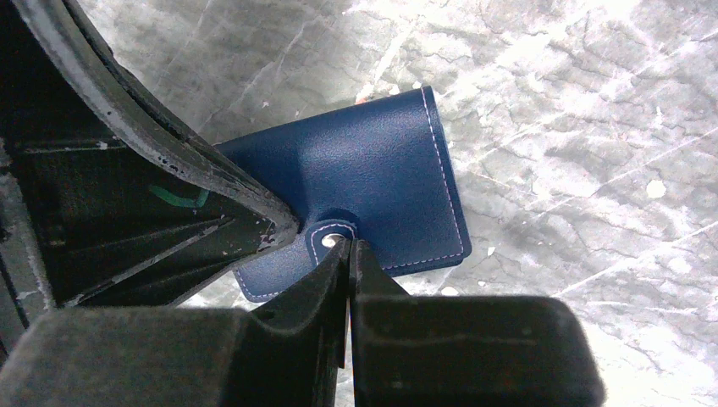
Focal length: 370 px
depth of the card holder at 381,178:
14.3 cm
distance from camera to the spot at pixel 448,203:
14.3 cm
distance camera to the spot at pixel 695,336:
17.1 cm
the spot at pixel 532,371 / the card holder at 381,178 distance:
11.5 cm
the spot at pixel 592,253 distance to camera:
16.0 cm
